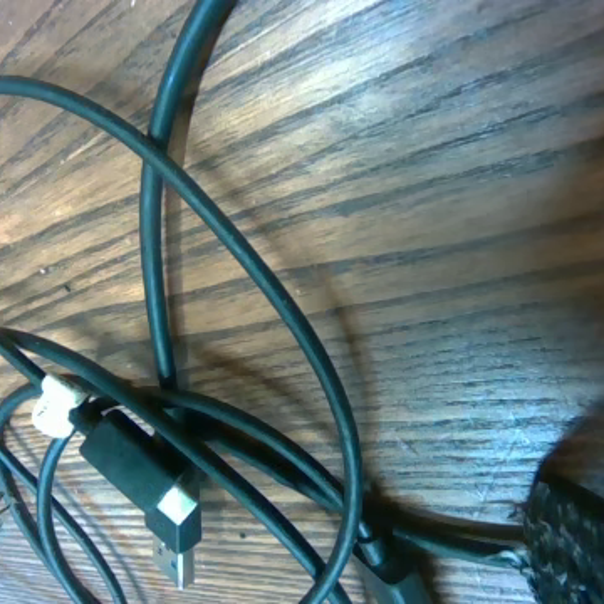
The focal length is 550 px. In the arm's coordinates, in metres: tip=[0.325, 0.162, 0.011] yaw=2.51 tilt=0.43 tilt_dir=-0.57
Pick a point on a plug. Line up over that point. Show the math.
Plug: pixel (143, 467)
Spot straight below the gripper: (311, 425)
Gap right in the image ~ -0.032 m
Gap up in the image ~ -0.009 m
Image right, in the arm's axes = (cos(yaw), sin(yaw)) = (cos(2.51), sin(2.51)) = (-0.807, 0.590)
Image up, in the arm's axes = (-sin(yaw), cos(yaw)) = (-0.590, -0.807)
Move = gap right * image right + gap up * image up = -0.032 * (-0.807, 0.590) + (-0.009) * (-0.590, -0.807) = (0.031, -0.012) m
Target = tip + move = (0.325, 0.162) + (0.031, -0.012) = (0.356, 0.150) m
Distance to move = sqrt(0.031**2 + (-0.012)**2) = 0.033 m
Already lined up (within 0.02 m)? 0.033 >= 0.02, so no
